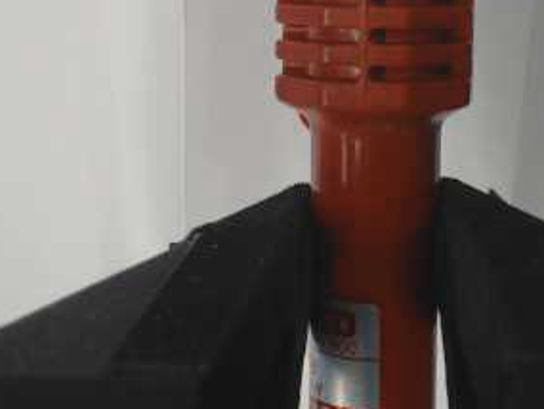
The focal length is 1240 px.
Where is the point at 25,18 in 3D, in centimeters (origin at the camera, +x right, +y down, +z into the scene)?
(-4.2, -3.2, 21.8)

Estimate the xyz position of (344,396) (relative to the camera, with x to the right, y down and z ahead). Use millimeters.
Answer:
(9, 24, 157)

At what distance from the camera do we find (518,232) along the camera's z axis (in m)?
0.125

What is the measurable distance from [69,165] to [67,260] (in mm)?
21

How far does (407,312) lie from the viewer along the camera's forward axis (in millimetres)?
155

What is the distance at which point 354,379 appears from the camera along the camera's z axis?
0.156 meters

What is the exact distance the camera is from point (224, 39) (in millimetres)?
213

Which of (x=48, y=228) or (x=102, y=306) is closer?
(x=102, y=306)

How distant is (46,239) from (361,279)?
0.101m

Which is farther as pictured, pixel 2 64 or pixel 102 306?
pixel 2 64

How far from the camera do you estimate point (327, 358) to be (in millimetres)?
158

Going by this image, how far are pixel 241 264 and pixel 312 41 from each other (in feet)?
0.139

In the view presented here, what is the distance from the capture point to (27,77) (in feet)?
0.733

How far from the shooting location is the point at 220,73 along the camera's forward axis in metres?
0.216

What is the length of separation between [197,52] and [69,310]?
0.118 m

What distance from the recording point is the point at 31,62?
222mm

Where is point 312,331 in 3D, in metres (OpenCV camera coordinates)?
(0.005, 0.016, 0.159)

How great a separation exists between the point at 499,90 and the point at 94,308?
13.3 centimetres

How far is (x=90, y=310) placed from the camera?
10.2 centimetres

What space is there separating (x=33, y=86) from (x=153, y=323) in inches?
5.25
